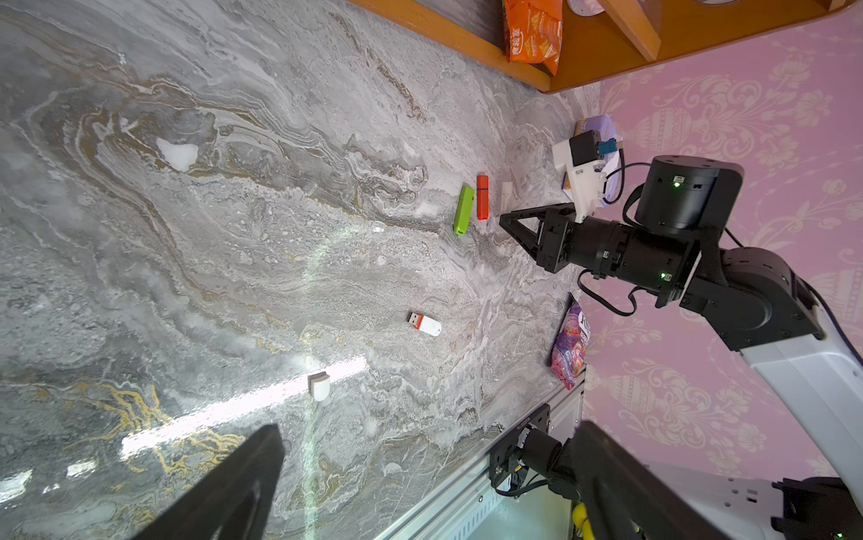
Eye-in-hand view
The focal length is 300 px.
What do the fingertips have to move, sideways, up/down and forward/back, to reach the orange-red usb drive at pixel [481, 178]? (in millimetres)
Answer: 71 right, 2 up, 345 forward
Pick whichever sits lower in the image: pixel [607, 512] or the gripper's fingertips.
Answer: pixel [607, 512]
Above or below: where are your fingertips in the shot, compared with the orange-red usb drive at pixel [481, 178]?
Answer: below
